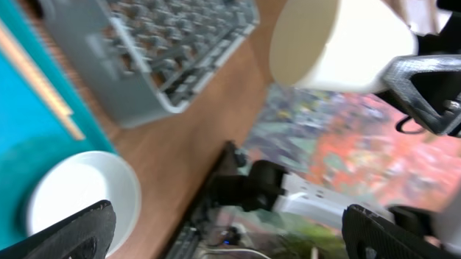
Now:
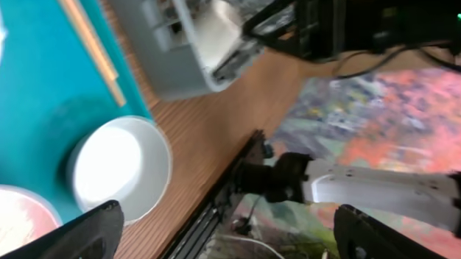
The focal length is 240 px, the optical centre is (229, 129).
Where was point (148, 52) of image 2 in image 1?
[100, 83]
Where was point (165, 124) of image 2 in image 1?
[129, 151]
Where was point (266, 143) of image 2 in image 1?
[238, 152]
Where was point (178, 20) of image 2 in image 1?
[126, 50]
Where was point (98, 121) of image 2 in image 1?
[54, 159]
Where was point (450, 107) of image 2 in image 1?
hidden
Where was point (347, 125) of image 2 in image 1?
[315, 123]
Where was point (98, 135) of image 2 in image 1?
[56, 173]
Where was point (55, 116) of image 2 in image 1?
[4, 163]
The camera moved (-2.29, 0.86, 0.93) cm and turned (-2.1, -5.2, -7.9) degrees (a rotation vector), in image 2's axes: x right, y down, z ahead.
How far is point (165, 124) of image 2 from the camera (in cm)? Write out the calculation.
In image 1: (129, 151)
Lens distortion: small
Without the rotation = (129, 151) rotated by (2.1, 5.2, 7.9) degrees = (152, 130)
Disparity in x = 152 - 165 = -13 px
Pixels from centre = 152 - 229 = -77 px
Depth = (focal length × move right - pixels from centre × move ahead) / disparity = (240 × (-2.29) - (-77) × 0.93) / (-13) = (-549.6 - (-71.61)) / (-13) = -477.99 / (-13) = 36.8 cm
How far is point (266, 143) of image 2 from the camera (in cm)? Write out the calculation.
In image 1: (238, 152)
Lens distortion: small
Without the rotation = (238, 152) rotated by (2.1, 5.2, 7.9) degrees = (257, 146)
Disparity in x = 257 - 266 = -9 px, too small to triangulate
Depth by eye ≈ 63.1 cm
